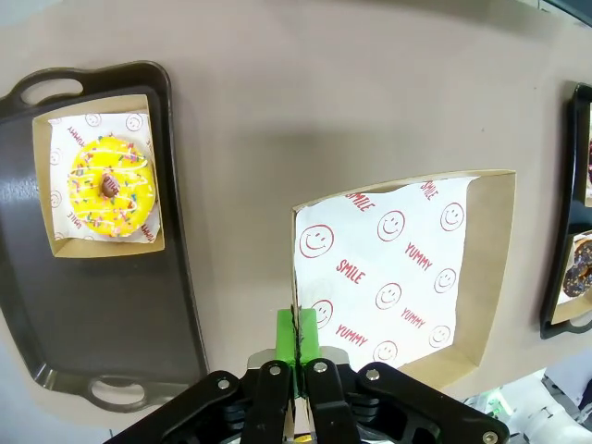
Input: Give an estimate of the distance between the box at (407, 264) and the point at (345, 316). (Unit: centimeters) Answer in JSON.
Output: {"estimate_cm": 4.2}
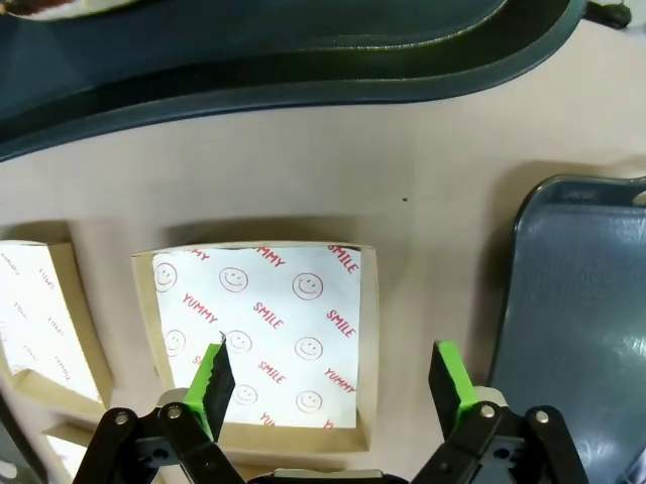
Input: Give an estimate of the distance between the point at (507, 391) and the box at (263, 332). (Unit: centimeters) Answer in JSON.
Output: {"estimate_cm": 17.6}
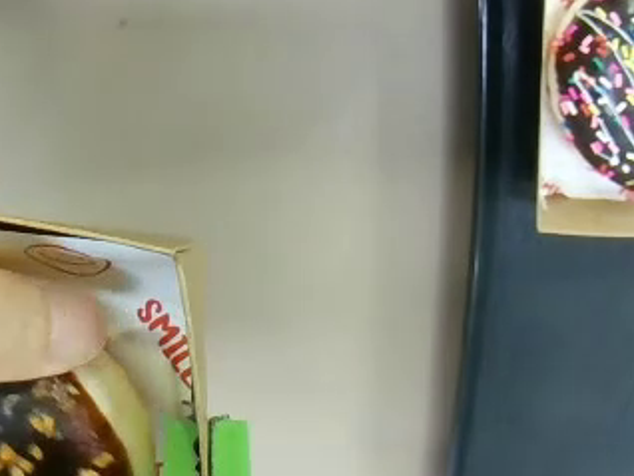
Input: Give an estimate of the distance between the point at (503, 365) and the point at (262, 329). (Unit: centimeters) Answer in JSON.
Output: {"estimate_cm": 12.7}
